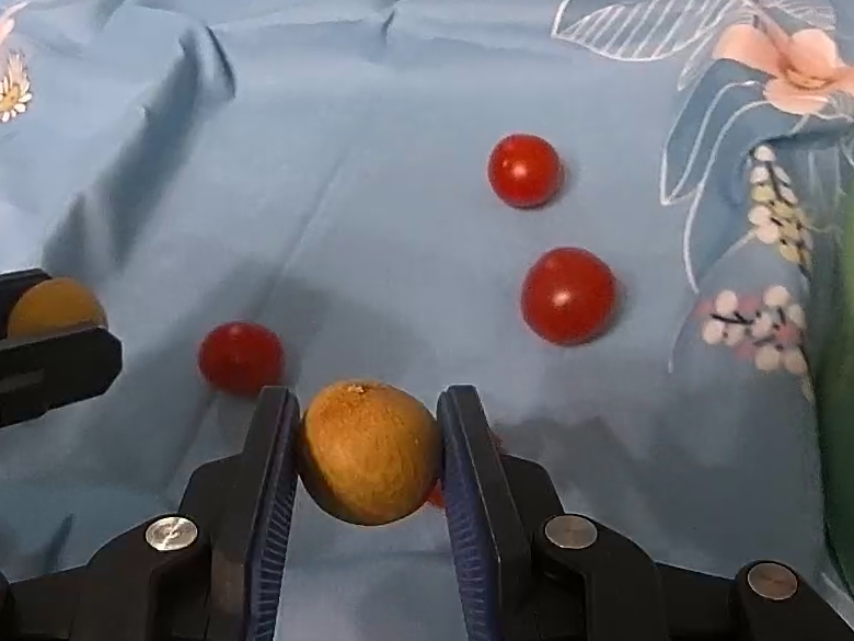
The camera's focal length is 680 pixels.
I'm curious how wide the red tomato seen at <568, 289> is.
30 millimeters

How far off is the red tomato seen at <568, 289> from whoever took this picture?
203 millimeters

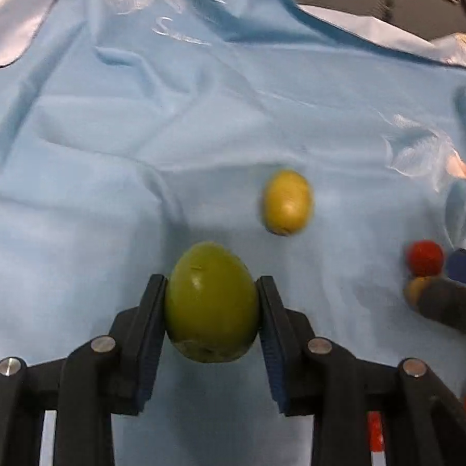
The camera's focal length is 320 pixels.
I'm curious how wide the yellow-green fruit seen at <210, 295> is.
30 millimeters

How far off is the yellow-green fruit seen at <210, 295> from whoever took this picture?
96 millimeters

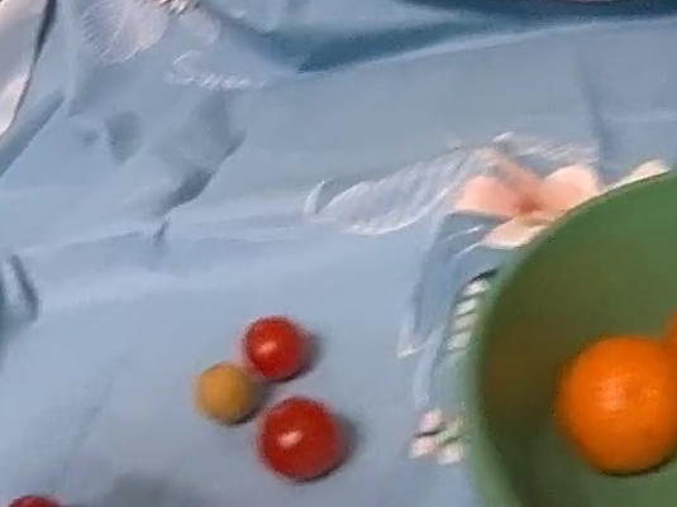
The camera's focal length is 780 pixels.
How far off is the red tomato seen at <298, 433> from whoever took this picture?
278 millimeters

